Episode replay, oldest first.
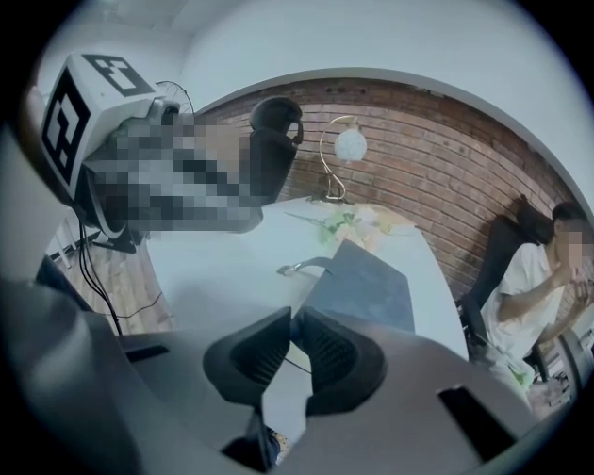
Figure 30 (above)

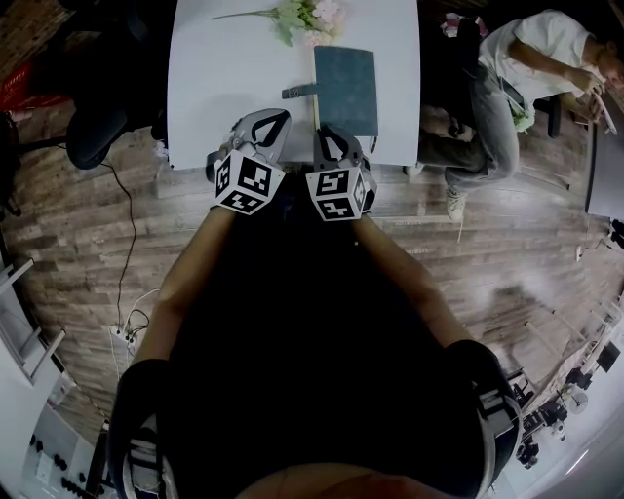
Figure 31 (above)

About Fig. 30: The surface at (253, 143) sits 35.6 cm from the camera.
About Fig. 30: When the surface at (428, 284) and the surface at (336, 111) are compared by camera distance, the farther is the surface at (336, 111).
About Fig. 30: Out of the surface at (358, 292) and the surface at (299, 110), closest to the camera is the surface at (358, 292).
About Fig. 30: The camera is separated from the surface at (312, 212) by 50.8 cm.
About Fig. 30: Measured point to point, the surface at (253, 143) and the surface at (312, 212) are 29.8 cm apart.
